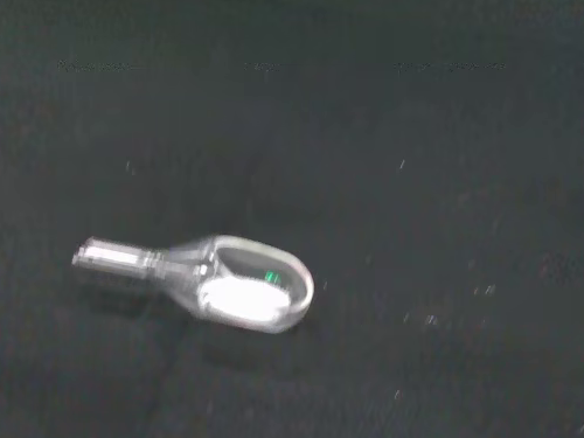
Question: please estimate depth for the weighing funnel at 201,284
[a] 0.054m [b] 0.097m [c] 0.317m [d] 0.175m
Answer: c

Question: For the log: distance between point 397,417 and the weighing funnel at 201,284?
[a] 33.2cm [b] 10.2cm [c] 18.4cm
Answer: b

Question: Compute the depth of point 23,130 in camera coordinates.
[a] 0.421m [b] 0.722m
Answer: a

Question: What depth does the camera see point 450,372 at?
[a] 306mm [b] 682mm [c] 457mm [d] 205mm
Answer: a

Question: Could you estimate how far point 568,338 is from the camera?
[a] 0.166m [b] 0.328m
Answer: b

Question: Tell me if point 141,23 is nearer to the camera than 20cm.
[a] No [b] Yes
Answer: a

